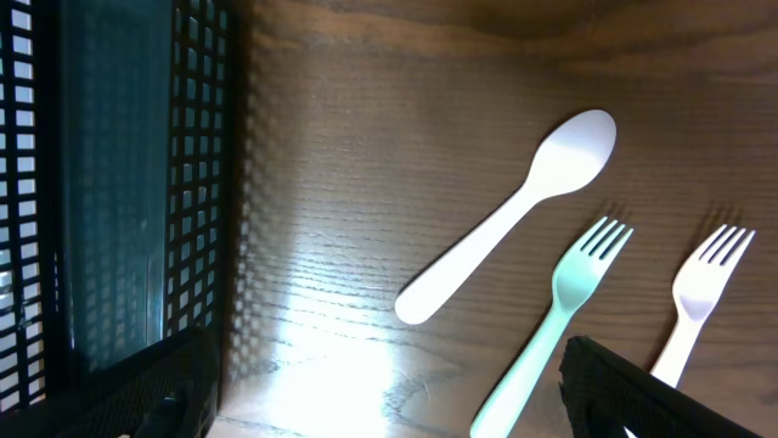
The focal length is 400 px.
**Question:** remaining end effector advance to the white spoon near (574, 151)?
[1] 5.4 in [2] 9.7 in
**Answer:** [1] 5.4 in

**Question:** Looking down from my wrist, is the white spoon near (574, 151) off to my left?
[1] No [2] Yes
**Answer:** [1] No

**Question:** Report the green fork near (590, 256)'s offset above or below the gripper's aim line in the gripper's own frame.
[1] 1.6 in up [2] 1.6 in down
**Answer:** [2] 1.6 in down

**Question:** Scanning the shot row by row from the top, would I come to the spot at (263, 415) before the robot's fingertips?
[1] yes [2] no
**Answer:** [2] no

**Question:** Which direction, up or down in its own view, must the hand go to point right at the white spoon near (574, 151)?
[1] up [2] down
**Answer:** [1] up

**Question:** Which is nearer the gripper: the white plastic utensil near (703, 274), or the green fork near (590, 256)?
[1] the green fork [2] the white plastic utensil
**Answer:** [1] the green fork

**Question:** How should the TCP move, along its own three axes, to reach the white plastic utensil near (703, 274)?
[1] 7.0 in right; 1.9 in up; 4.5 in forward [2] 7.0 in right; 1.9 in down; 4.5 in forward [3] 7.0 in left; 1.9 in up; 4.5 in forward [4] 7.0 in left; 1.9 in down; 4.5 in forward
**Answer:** [2] 7.0 in right; 1.9 in down; 4.5 in forward

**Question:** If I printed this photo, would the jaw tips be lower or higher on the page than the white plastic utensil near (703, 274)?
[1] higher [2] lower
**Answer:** [2] lower

